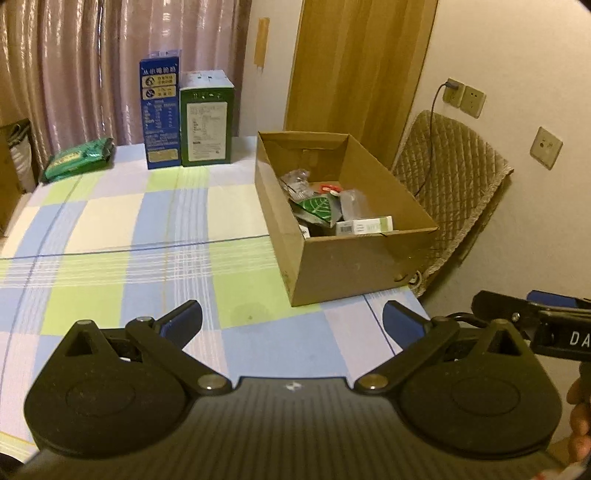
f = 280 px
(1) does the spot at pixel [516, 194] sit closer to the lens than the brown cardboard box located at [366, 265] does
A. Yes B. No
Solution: B. No
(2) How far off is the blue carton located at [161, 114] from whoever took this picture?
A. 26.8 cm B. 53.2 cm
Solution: B. 53.2 cm
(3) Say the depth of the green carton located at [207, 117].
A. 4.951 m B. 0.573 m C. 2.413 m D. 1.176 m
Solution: B. 0.573 m
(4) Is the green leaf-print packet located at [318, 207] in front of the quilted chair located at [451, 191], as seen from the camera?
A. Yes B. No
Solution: A. Yes
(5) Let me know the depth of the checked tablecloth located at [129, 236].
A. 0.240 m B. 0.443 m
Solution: B. 0.443 m
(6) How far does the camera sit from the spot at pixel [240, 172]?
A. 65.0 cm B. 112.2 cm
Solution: A. 65.0 cm
